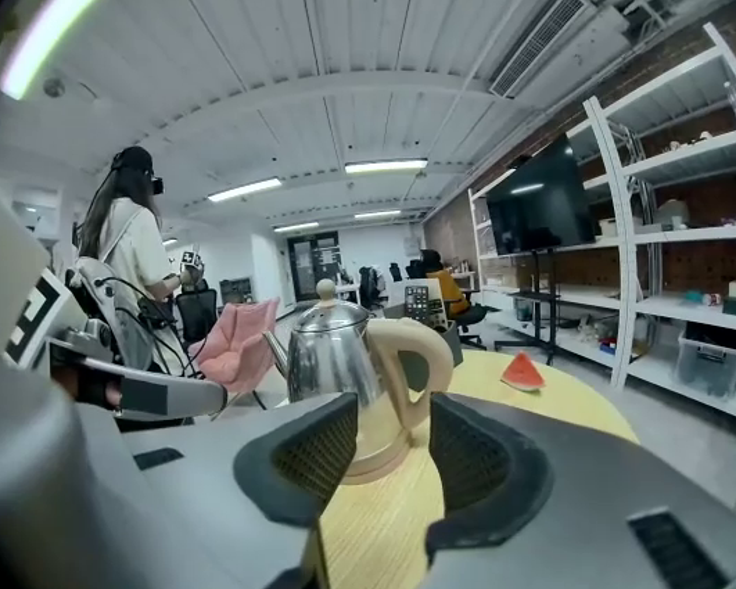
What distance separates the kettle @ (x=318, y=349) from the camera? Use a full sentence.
The kettle @ (x=318, y=349) has a depth from the camera of 21.9 centimeters.
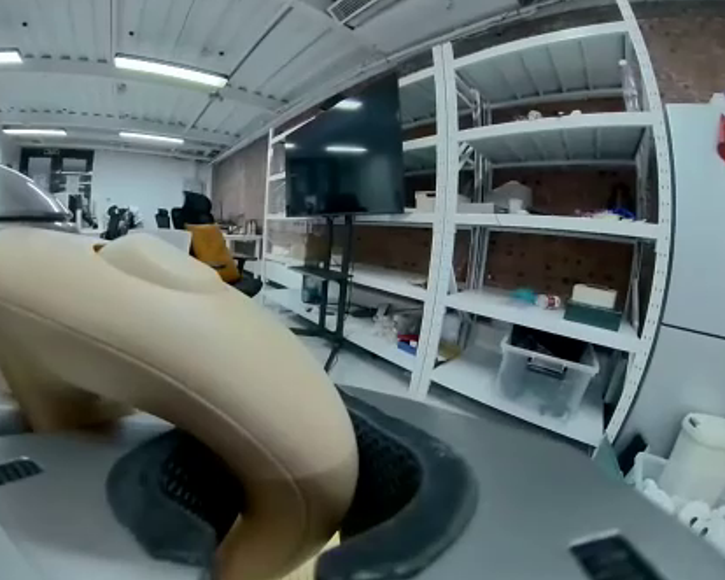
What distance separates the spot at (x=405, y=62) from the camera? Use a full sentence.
The spot at (x=405, y=62) has a depth from the camera of 199.5 centimeters.
